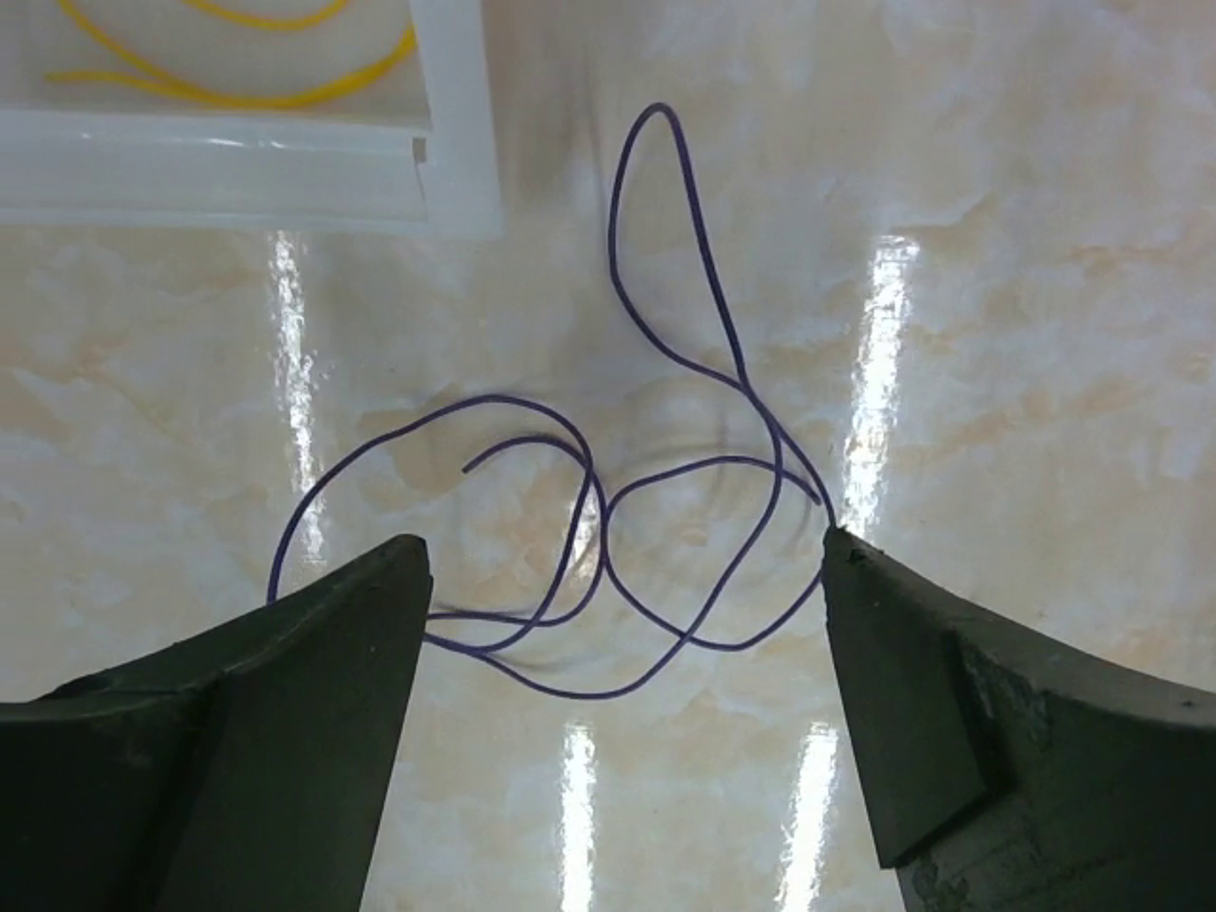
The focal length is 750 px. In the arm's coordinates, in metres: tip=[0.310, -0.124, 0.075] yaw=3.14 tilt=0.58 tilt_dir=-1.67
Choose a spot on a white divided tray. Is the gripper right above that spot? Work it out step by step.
White divided tray: pixel (394, 156)
Going straight down, the gripper lands at: (610, 460)
Gap right in the picture ~ -0.042 m
Gap up in the picture ~ 0.076 m
Picture right, in the arm's axes = (cos(yaw), sin(yaw)) = (cos(3.14), sin(3.14)) = (-1.000, 0.002)
Picture up, in the arm's axes = (-sin(yaw), cos(yaw)) = (-0.002, -1.000)
Move = gap right * picture right + gap up * picture up = -0.042 * (-1.000, 0.002) + 0.076 * (-0.002, -1.000) = (0.042, -0.076) m
Goal = tip + move = (0.310, -0.124) + (0.042, -0.076) = (0.352, -0.200) m
Distance to move = sqrt(0.042**2 + (-0.076)**2) = 0.087 m
Lined up (within 0.02 m)? 0.087 >= 0.02, so no
